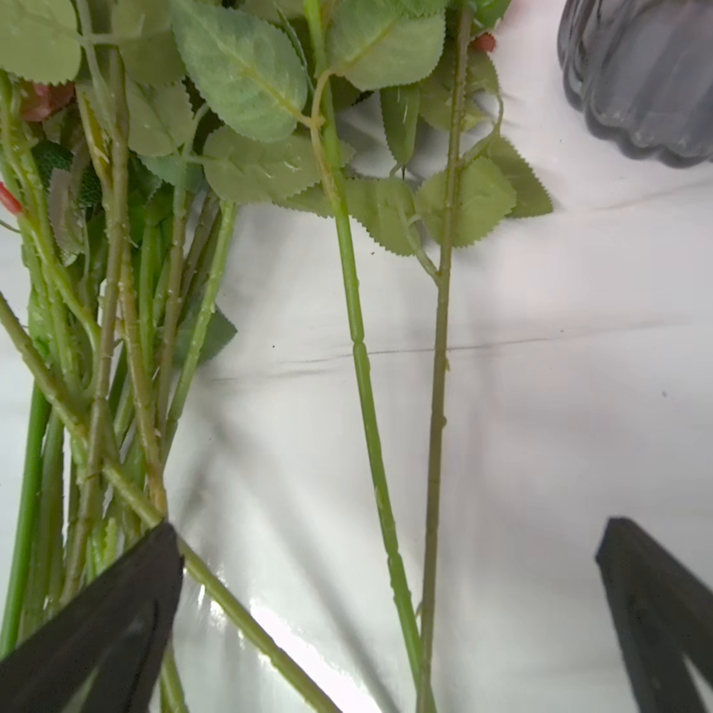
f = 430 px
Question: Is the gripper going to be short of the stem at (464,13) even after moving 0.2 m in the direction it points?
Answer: No

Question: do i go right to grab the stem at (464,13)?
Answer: Yes

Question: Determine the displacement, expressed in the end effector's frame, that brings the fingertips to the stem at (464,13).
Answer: Right: 0.031 m, up: 0.110 m, forward: 0.153 m

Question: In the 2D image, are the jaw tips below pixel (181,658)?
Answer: No

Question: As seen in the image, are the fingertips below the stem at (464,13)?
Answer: Yes

